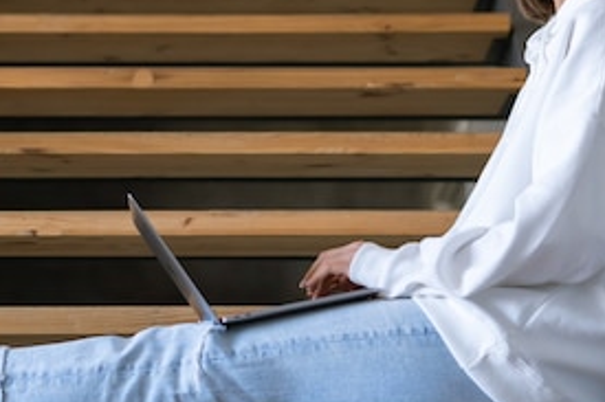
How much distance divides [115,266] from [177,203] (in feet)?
1.21

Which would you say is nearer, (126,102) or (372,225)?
(372,225)

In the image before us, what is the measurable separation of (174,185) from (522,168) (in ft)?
17.0

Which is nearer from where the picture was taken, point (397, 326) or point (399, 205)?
point (397, 326)

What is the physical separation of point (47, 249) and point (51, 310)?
1.23 ft

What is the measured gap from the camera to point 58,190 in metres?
6.82

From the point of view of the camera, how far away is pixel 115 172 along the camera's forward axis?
2731mm

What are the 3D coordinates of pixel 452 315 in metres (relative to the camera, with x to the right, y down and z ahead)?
(0.15, 0.12, 1.63)

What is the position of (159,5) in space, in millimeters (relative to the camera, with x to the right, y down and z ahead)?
(-312, -426, 3475)

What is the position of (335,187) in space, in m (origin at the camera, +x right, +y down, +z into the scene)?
(0.14, -0.06, 6.98)

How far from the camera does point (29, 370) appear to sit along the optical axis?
1739 millimetres

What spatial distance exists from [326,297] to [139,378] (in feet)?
0.71

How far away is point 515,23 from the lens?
10.1 feet

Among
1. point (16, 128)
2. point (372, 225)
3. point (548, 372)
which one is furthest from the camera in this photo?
point (16, 128)

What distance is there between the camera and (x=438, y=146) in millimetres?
2638

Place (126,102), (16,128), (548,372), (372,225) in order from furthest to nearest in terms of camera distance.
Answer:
(16,128)
(126,102)
(372,225)
(548,372)

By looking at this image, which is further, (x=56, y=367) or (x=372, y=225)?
(x=372, y=225)

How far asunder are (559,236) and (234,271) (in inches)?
209

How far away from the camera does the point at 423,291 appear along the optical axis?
1.67m

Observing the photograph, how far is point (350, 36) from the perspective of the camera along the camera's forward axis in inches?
124

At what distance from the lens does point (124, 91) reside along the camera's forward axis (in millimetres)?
2905

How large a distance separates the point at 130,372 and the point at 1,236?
29.1 inches

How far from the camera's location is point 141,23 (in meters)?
3.14
